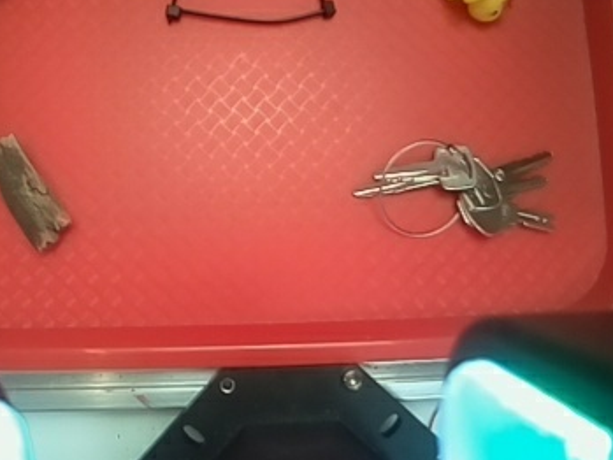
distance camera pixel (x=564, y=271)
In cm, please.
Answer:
31.6
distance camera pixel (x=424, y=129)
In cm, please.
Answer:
31.1
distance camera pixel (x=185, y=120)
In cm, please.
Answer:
29.8
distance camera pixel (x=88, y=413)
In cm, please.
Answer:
30.0
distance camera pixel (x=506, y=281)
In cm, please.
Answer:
31.4
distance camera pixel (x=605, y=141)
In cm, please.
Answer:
31.6
